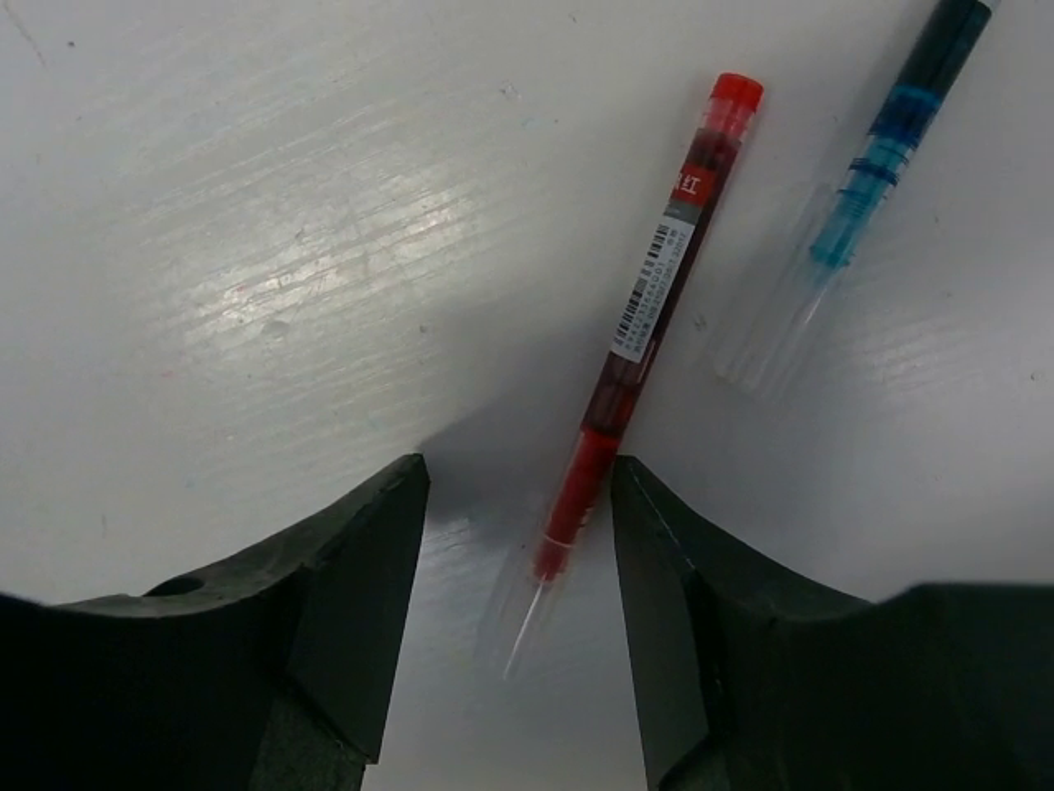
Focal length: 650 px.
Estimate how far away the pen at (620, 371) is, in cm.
14.5
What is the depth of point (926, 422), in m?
0.143
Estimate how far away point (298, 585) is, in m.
0.077
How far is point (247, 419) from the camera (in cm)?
14.8
